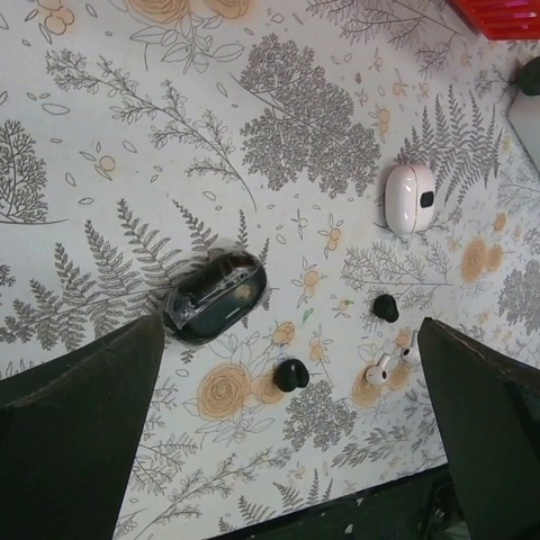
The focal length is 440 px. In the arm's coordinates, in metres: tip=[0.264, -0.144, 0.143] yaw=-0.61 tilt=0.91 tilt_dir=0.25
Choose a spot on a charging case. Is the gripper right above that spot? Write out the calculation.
Charging case: at (410, 197)
Going straight down, the gripper lands at: (147, 266)
Error right in the image ≈ 0.191 m
Error up in the image ≈ 0.031 m
Image right, in the arm's axes = (cos(yaw), sin(yaw)) = (cos(-0.61), sin(-0.61)) = (0.820, -0.573)
Image up, in the arm's axes = (-sin(yaw), cos(yaw)) = (0.573, 0.820)
Move = error right × image right + error up × image up = 0.191 × (0.820, -0.573) + 0.031 × (0.573, 0.820) = (0.174, -0.084) m
New position = tip + move = (0.264, -0.144) + (0.174, -0.084) = (0.438, -0.228) m
Distance to move = √(0.174² + (-0.084)²) = 0.193 m
Lined up (within 0.02 m)? 0.193 ≥ 0.02, so no
